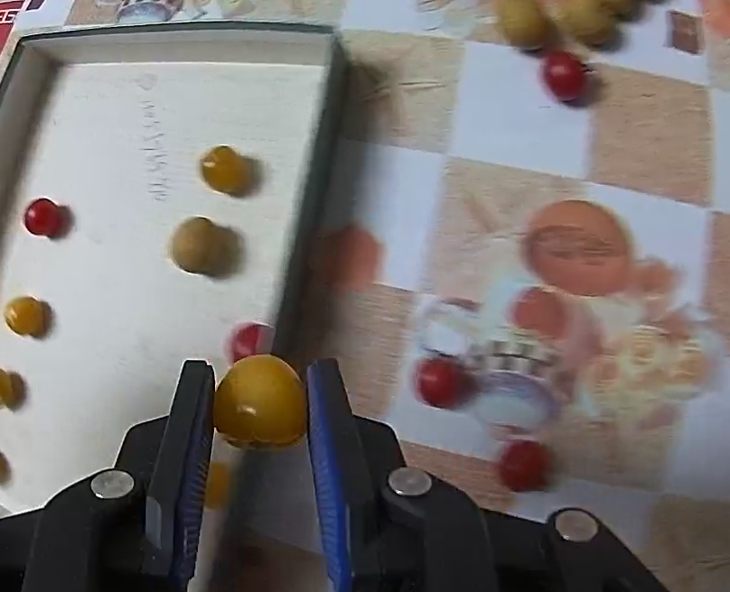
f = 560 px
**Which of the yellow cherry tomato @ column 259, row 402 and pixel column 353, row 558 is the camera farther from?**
yellow cherry tomato @ column 259, row 402

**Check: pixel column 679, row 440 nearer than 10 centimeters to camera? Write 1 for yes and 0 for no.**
0

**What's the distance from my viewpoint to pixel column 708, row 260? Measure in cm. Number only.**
22.2

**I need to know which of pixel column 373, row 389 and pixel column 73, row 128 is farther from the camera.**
pixel column 73, row 128

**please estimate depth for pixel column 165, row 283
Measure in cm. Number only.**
26.0

